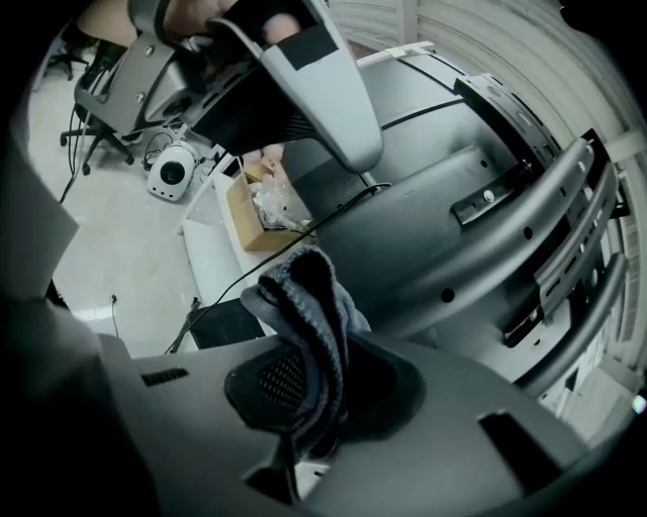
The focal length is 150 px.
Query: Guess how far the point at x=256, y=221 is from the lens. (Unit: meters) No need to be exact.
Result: About 0.56 m.
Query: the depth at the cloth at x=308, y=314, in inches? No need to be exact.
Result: Depth: 3 in.
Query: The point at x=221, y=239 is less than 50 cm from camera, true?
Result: nope
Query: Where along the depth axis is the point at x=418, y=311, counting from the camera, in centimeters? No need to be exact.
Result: Approximately 17 cm.
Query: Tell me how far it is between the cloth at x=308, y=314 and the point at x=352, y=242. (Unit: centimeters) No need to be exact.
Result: Close to 14 cm.
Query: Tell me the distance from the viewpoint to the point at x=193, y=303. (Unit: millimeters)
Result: Close to 765 mm.
